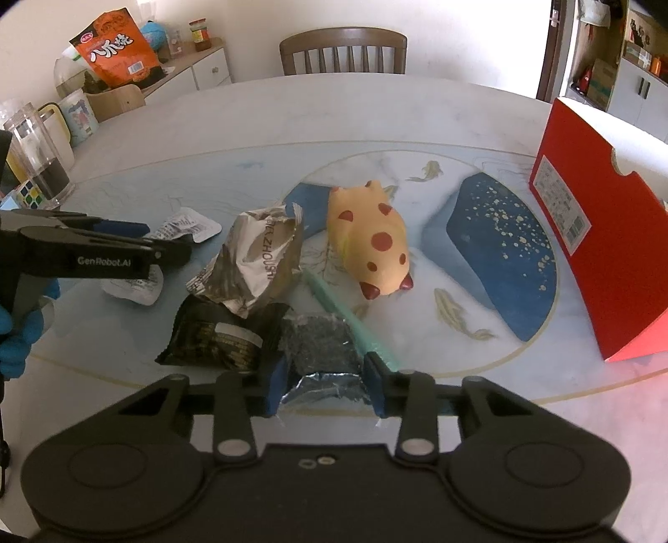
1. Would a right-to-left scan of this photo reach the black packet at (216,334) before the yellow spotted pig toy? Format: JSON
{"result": "no"}
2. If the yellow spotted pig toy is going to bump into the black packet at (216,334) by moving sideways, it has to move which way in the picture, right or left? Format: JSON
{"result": "left"}
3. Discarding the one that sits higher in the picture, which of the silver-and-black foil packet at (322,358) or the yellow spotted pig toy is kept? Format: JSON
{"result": "the silver-and-black foil packet"}
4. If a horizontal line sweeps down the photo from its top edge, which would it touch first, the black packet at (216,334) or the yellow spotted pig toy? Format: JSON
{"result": "the yellow spotted pig toy"}
